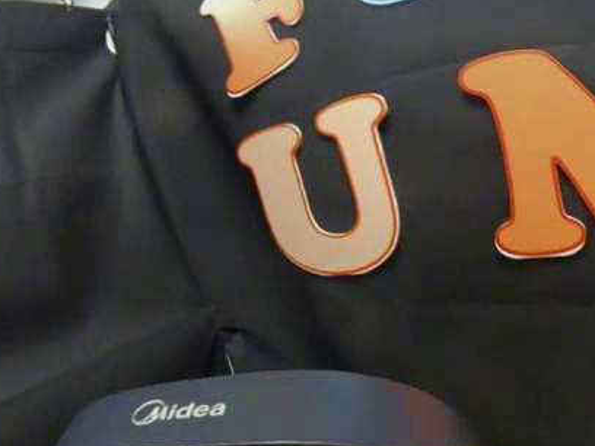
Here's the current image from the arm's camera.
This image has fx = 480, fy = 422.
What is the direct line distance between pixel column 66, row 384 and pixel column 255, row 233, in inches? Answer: Approximately 19.2 inches.
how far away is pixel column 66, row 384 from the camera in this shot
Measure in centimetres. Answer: Its depth is about 70.4 centimetres.
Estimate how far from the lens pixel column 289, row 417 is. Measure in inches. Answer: The camera is 5.5 inches from pixel column 289, row 417.
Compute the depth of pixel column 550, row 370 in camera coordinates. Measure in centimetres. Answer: 56.5 centimetres, roughly.
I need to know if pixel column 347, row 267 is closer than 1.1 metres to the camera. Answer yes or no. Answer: Yes
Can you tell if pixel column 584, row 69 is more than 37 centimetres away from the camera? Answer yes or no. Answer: Yes
